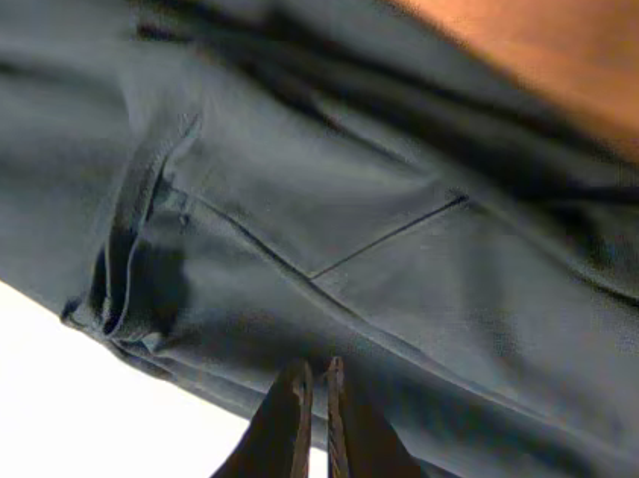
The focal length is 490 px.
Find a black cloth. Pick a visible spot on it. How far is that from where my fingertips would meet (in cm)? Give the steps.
Where the fingertips would meet: pixel (317, 395), depth ~ 9.5 cm
Black cloth: pixel (217, 155), depth ~ 18.2 cm
Ahead = object depth - fingertip depth = 18.2 - 9.5 = 8.7 cm
Right of the fingertips ~ -3.7 cm
Down from the fingertips ~ -5.7 cm
Total distance = sqrt(ahead**2 + right**2 + down**2) = sqrt(8.7**2 + (-3.7)**2 + (-5.7)**2) = 11.0 cm
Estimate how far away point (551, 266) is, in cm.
16.6
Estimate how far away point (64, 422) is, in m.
0.246
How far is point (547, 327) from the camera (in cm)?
16.9
